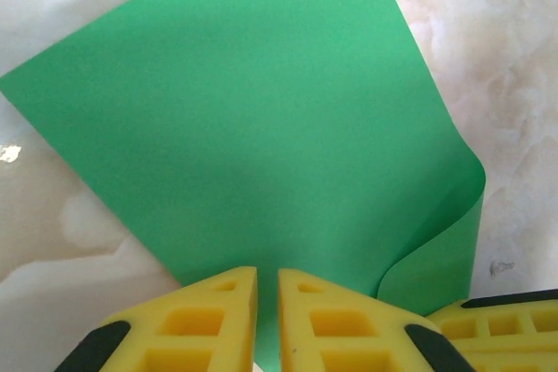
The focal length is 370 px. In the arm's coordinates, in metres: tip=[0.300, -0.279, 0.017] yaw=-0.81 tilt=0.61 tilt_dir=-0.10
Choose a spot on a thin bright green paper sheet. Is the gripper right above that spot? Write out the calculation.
Thin bright green paper sheet: at (251, 112)
Spot straight below the gripper: (263, 280)
Error right in the picture ~ -0.004 m
Error up in the picture ~ 0.044 m
Picture right, in the arm's axes = (cos(yaw), sin(yaw)) = (cos(-0.81), sin(-0.81)) = (0.689, -0.724)
Picture up, in the arm's axes = (-sin(yaw), cos(yaw)) = (0.724, 0.689)
Move = error right * picture right + error up * picture up = -0.004 * (0.689, -0.724) + 0.044 * (0.724, 0.689) = (0.029, 0.033) m
Goal = tip + move = (0.300, -0.279) + (0.029, 0.033) = (0.329, -0.246) m
Distance to move = sqrt(0.029**2 + 0.033**2) = 0.044 m
Lined up (within 0.02 m)? 0.044 >= 0.02, so no
